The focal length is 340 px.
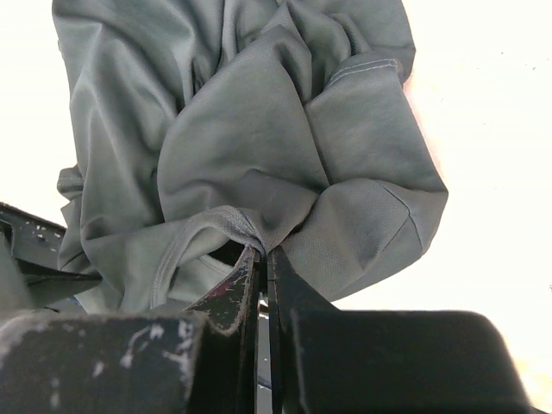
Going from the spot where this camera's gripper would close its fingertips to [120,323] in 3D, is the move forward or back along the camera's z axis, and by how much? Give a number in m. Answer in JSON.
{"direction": "back", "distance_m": 0.115}

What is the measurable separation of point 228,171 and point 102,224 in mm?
122

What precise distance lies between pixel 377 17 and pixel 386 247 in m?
0.152

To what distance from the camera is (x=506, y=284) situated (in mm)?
228

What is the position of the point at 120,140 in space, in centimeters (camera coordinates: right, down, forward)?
(-11.2, -5.0, 24.2)

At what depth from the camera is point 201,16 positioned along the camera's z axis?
233 mm

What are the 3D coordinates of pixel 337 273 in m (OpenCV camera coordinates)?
(0.034, 0.035, 0.185)

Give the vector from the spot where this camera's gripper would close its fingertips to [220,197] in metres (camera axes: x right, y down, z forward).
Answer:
(-0.032, -0.028, 0.069)

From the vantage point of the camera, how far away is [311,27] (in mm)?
218

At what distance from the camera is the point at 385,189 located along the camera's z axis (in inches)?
8.16

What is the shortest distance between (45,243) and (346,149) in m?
0.323

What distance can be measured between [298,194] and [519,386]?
0.574 ft

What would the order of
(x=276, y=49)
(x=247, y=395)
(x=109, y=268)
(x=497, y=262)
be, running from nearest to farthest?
(x=247, y=395) → (x=276, y=49) → (x=497, y=262) → (x=109, y=268)

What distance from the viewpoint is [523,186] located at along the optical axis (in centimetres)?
21.8

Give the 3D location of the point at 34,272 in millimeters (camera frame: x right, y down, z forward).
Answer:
(-154, 40, 212)

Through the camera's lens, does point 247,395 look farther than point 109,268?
No

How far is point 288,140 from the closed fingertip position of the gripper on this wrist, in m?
0.095

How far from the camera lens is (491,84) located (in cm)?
21.7

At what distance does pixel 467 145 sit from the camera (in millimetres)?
225

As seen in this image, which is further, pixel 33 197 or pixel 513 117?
pixel 33 197

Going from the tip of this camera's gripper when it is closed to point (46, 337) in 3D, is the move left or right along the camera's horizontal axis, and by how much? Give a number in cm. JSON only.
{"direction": "left", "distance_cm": 1.9}

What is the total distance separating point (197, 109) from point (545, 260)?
248 mm

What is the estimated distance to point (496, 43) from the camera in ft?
0.699

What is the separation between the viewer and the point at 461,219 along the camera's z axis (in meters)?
0.232

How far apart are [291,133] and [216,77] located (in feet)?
0.193

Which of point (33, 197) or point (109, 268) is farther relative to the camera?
point (33, 197)

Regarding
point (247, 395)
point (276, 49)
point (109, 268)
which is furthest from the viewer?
point (109, 268)
